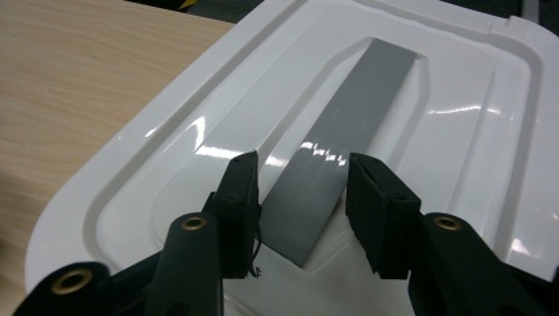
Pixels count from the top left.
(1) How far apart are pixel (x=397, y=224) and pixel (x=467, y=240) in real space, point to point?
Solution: 16 mm
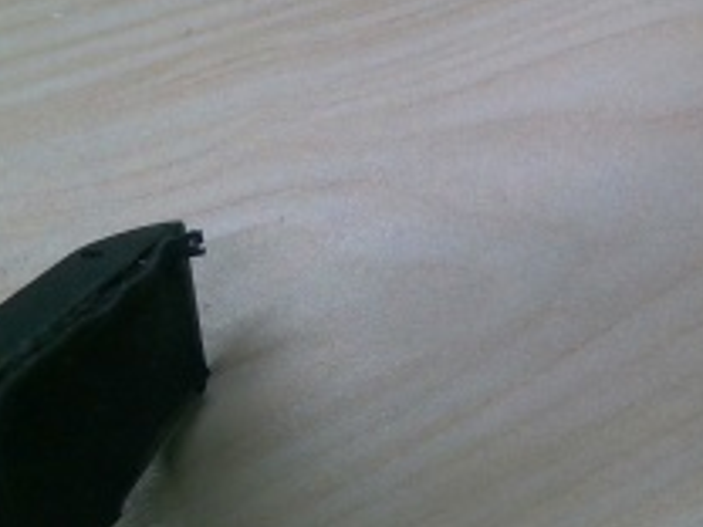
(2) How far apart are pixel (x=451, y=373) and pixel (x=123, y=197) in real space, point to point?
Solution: 56 mm
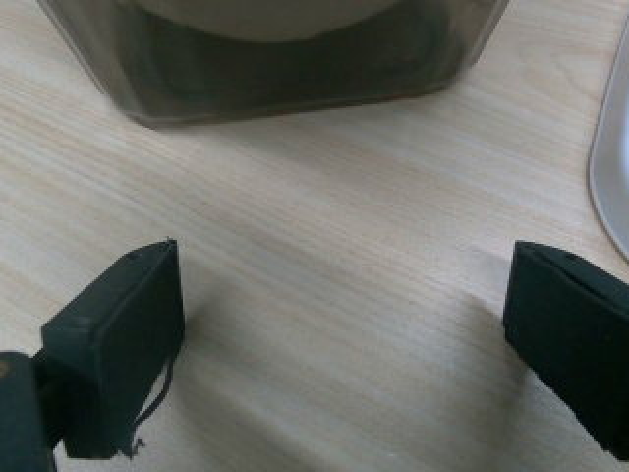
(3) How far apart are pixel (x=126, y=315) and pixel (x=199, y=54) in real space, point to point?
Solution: 75 mm
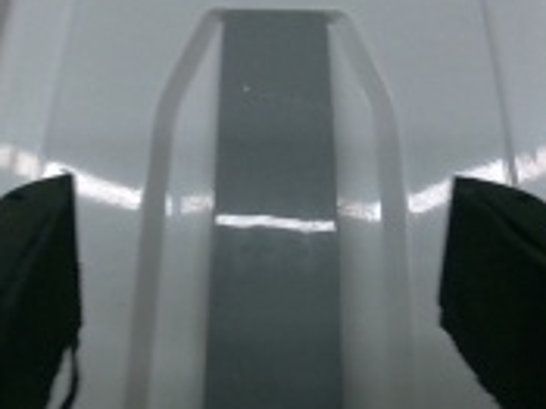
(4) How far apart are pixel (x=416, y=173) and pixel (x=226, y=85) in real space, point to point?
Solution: 47 mm
